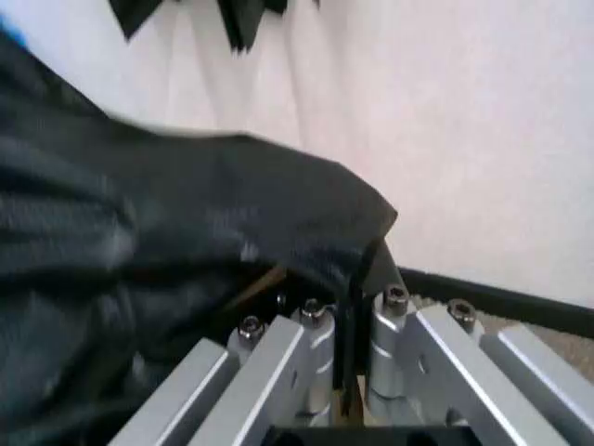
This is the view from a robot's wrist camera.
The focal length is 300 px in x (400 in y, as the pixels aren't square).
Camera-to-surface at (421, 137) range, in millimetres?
Around 386 mm
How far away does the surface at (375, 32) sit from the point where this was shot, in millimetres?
Around 334 mm
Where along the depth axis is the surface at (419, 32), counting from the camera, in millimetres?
Around 320 mm
